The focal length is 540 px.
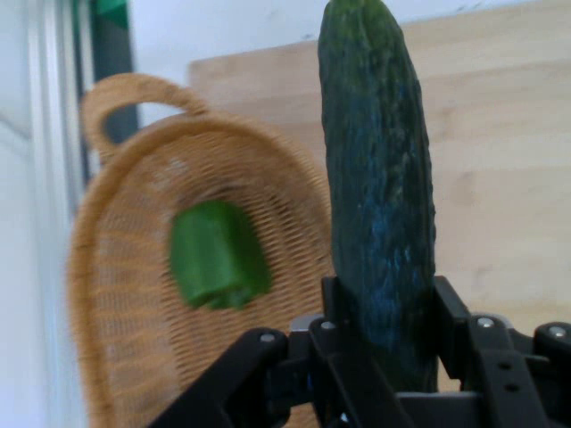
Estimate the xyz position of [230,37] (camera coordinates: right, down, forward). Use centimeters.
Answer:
(-5.0, -16.0, 49.4)

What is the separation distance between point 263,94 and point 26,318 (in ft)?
1.173

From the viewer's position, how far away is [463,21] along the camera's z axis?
0.393m

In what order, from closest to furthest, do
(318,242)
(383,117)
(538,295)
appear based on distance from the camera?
(383,117) < (538,295) < (318,242)

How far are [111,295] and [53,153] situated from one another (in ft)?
0.670

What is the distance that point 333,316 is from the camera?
0.478ft

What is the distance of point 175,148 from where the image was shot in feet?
1.440

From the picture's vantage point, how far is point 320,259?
0.423m

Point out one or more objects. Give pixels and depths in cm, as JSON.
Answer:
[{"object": "green pepper", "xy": [217, 253], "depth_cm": 39.5}, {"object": "basket", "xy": [117, 293], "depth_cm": 48.8}, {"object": "cucumber", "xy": [379, 179], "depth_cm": 15.2}]

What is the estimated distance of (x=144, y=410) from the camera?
470 mm

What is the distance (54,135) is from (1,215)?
0.109m

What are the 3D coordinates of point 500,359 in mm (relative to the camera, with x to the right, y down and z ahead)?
(44, 30, 111)

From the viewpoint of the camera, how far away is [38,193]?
595 millimetres

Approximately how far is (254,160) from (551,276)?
23.0 cm

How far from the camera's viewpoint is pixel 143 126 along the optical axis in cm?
53.3

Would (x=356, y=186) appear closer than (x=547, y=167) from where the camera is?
Yes

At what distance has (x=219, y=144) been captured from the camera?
1.410ft

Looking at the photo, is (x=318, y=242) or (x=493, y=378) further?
(x=318, y=242)
